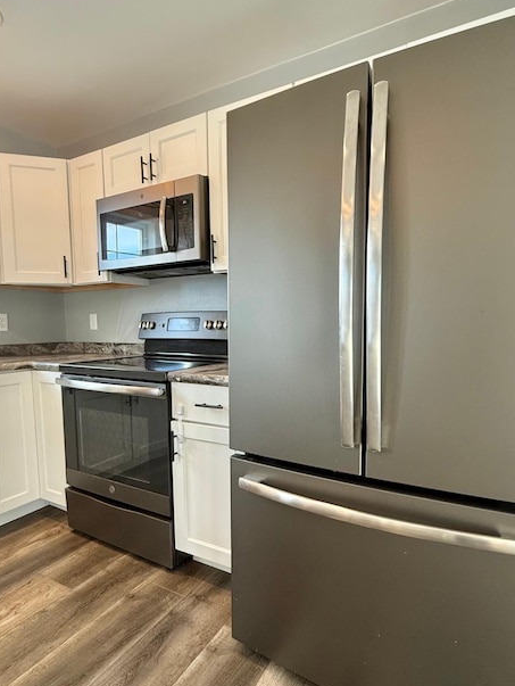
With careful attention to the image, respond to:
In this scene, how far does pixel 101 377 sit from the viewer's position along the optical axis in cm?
189

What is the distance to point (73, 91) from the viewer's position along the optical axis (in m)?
2.35

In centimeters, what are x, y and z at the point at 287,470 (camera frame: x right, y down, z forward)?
(9, 38, 116)

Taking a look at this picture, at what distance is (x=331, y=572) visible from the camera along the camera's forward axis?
42.5 inches

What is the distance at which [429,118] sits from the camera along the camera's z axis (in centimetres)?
92

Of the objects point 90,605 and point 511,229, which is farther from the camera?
point 90,605

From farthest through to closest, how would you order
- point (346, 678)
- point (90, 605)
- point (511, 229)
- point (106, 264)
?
1. point (106, 264)
2. point (90, 605)
3. point (346, 678)
4. point (511, 229)

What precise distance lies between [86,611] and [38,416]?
3.62 feet

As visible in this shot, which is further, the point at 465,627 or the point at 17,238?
the point at 17,238

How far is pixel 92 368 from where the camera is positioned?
1.93 meters

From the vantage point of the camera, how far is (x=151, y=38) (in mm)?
1906

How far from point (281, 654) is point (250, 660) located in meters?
0.17

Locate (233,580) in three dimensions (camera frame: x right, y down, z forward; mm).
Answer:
(-78, 787, 1288)

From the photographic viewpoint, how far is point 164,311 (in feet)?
8.29

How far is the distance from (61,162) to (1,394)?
1.44 metres

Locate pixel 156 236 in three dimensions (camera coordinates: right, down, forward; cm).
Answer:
(-51, -53, 206)

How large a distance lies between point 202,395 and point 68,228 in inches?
64.6

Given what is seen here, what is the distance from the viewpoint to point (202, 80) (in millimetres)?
2260

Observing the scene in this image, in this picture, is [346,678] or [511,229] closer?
[511,229]

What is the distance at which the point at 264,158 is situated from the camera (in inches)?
45.6

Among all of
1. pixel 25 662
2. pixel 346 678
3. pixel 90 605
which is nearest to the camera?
pixel 346 678

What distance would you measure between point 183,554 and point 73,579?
0.48 metres

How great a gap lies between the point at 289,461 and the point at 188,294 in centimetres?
153
